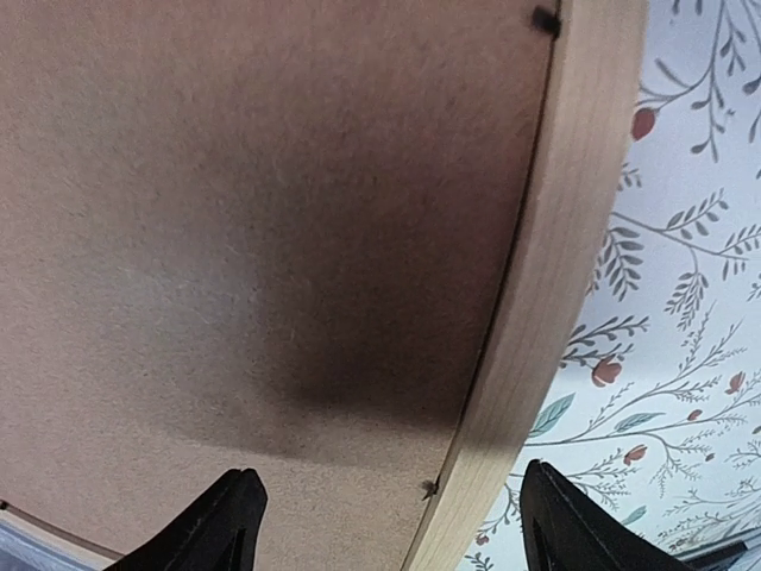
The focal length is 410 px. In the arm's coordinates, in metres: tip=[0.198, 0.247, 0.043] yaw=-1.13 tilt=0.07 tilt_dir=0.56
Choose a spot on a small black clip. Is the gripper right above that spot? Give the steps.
Small black clip: pixel (545, 20)
Where the gripper would land: (388, 457)
Error right in the picture ≈ 0.032 m
Error up in the picture ≈ 0.106 m
Picture right, in the arm's axes = (cos(yaw), sin(yaw)) = (cos(-1.13), sin(-1.13)) = (0.427, -0.904)
Picture up, in the arm's axes = (-sin(yaw), cos(yaw)) = (0.904, 0.427)
Move = error right * picture right + error up * picture up = 0.032 * (0.427, -0.904) + 0.106 * (0.904, 0.427) = (0.109, 0.016) m
Target = tip + move = (0.198, 0.247) + (0.109, 0.016) = (0.307, 0.263) m
Length of the move = sqrt(0.109^2 + 0.016^2) = 0.110 m
Lined up (within 0.02 m)? 0.110 >= 0.02, so no
